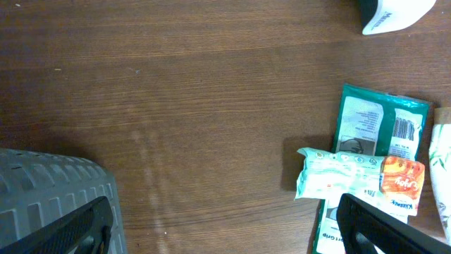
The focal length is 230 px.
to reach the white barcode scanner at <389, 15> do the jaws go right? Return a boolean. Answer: True
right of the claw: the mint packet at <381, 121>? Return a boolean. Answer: True
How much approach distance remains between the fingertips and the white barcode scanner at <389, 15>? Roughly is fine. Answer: For the fingertips to be even with the white barcode scanner at <389, 15>, the arm must advance 310 millimetres.
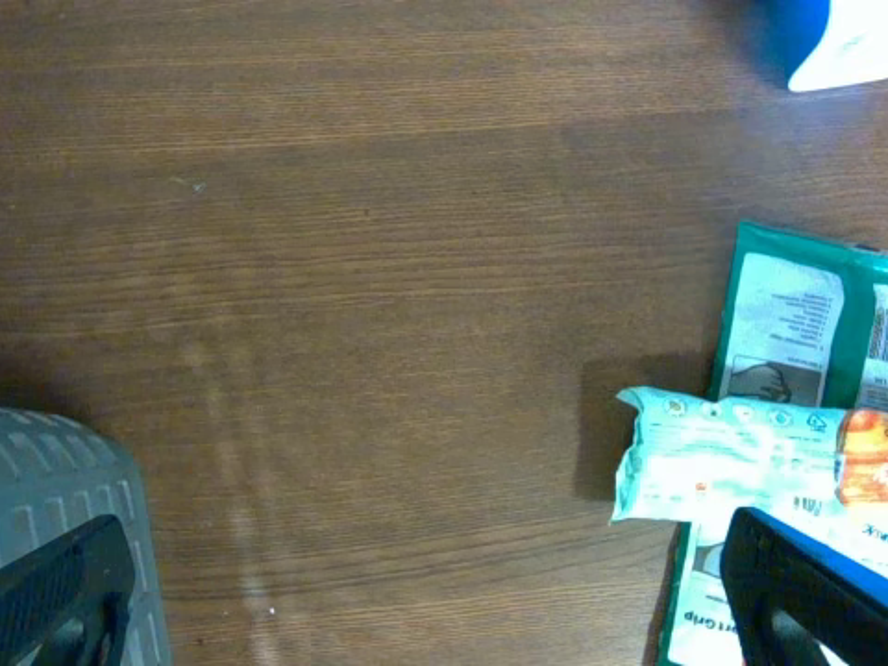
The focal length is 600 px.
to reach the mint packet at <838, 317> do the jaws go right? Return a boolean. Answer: True
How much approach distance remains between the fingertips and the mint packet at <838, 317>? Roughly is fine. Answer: For the fingertips to be even with the mint packet at <838, 317>, the arm must advance 254 millimetres.
